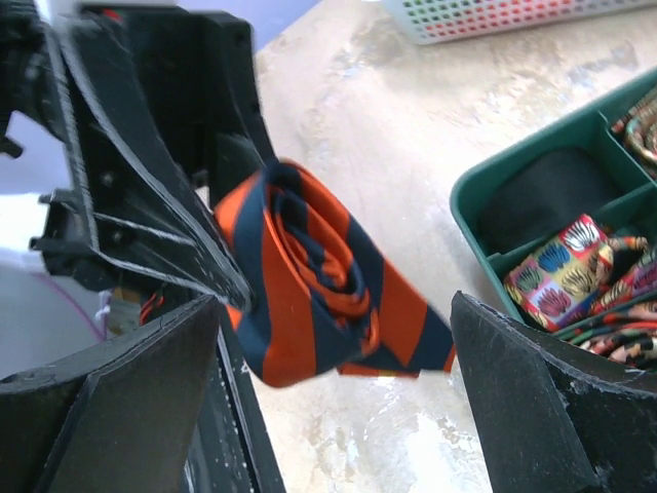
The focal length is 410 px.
Input: Estimate the distance from the camera to the green box. In mm, please. No need to be exact. Just the number.
Output: 271
Input: How wide is the orange-red navy-striped fabric necktie from the gripper's point of view? In mm, please. No need to be exact. Just the number.
Output: 79
Input: At what distance from the camera does the orange-red navy-striped fabric necktie appear? In mm, please. No need to be exact. Just the number.
Output: 159
